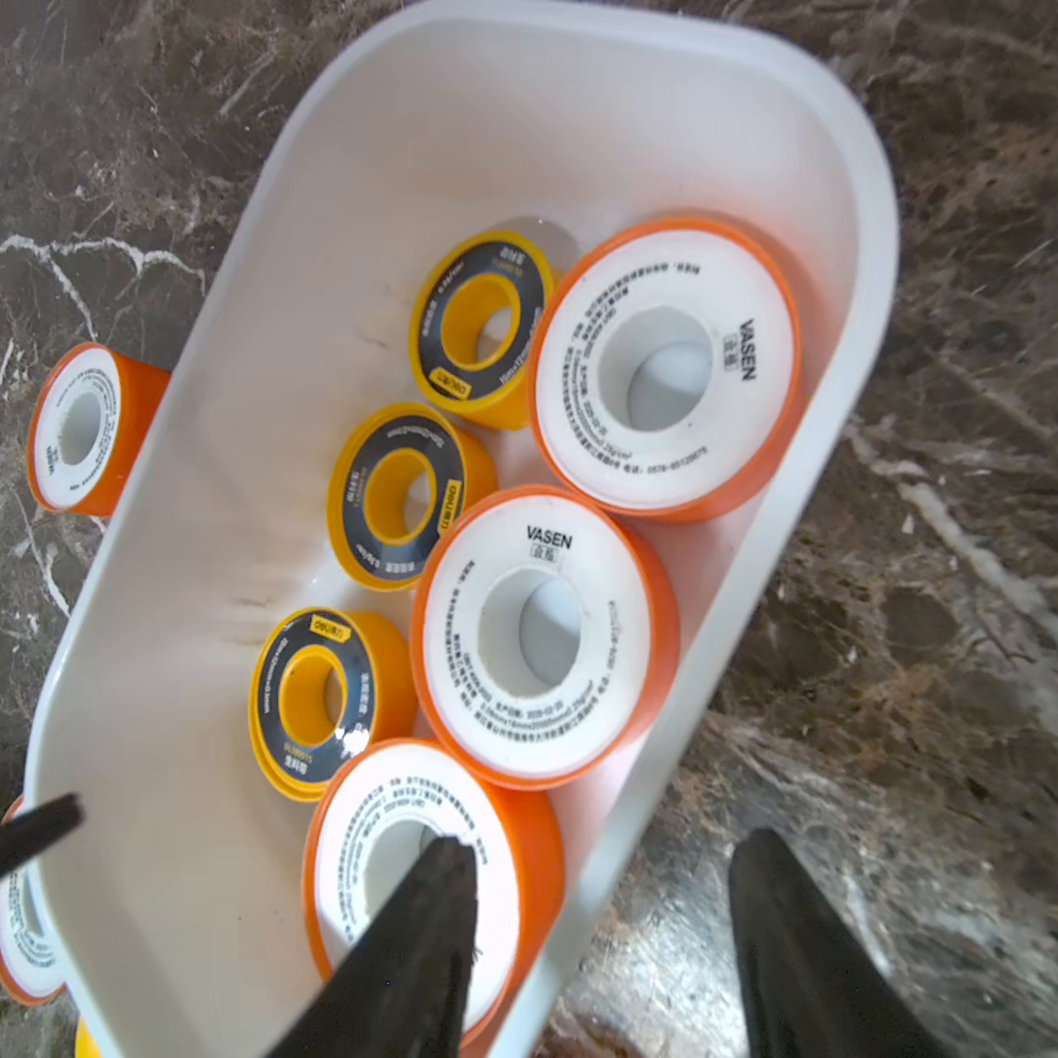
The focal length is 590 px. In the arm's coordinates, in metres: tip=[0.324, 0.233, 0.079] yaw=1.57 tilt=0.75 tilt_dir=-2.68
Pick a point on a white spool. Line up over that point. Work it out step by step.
White spool: pixel (361, 825)
Where the gripper would land: (610, 859)
Error right in the image ≈ -0.093 m
Error up in the image ≈ -0.015 m (measured in the arm's xy plane; from this camera angle, the point appears above the landing spot)
Image right, in the arm's axes = (cos(yaw), sin(yaw)) = (cos(1.57), sin(1.57)) = (0.001, 1.000)
Image up, in the arm's axes = (-sin(yaw), cos(yaw)) = (-1.000, 0.001)
Move = error right × image right + error up × image up = -0.093 × (0.001, 1.000) + (-0.015) × (-1.000, 0.001) = (0.015, -0.093) m
Goal = tip + move = (0.324, 0.233) + (0.015, -0.093) = (0.339, 0.140) m
Length of the move = √(0.015² + (-0.093)²) = 0.094 m
Already lined up (within 0.02 m)? 0.094 ≥ 0.02, so no
